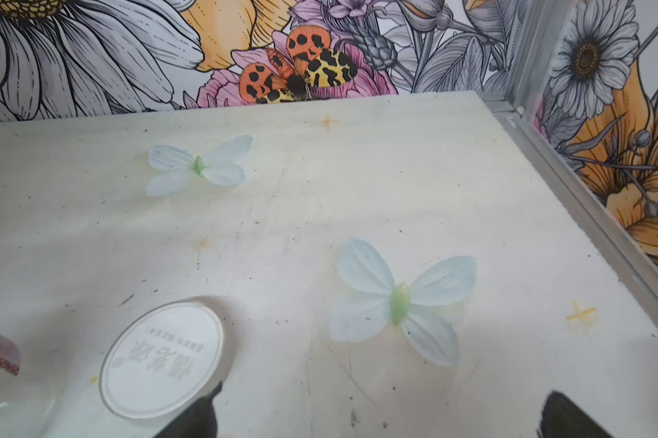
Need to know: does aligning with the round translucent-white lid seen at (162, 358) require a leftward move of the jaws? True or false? true
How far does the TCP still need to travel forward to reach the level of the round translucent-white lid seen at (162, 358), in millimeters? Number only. 72
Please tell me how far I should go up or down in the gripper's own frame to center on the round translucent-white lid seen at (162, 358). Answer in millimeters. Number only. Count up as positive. -61
